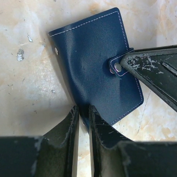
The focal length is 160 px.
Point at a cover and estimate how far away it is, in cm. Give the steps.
Location: (94, 62)
Edge pixels: (83, 19), (120, 119)
Size in pixels = sqrt((120 - 83)^2 + (119 - 19)^2) = 107 px
Physical size: about 10.4 cm
Distance from the camera = focal length * physical size / size in pixels = 160 * 10.4 / 107 = 15.6 cm
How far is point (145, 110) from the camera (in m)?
0.217
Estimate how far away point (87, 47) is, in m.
0.138
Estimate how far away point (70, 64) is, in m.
0.134
